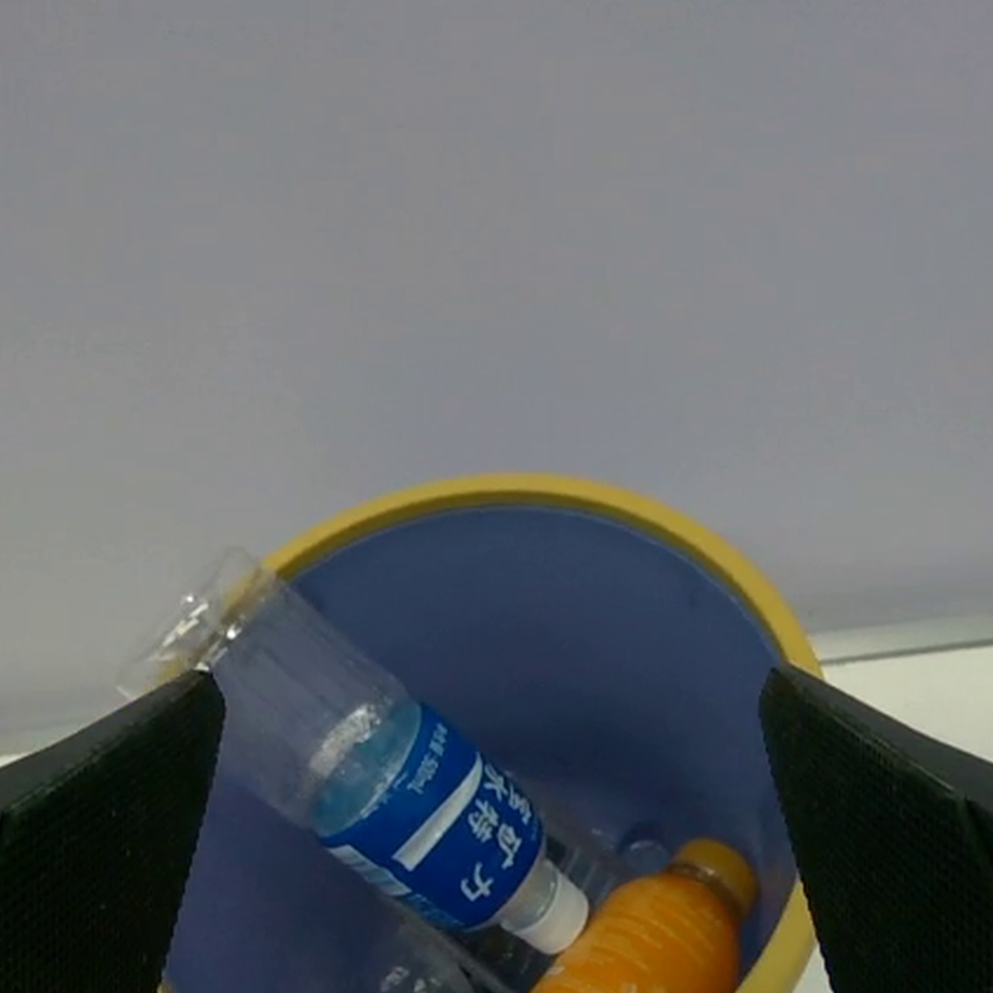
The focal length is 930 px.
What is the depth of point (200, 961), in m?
0.313
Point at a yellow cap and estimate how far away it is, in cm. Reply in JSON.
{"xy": [706, 855], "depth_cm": 38.5}
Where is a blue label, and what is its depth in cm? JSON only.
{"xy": [450, 839], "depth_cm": 33.3}
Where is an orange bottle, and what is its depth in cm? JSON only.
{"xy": [649, 973], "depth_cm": 33.0}
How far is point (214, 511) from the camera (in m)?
0.540
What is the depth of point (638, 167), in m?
0.389
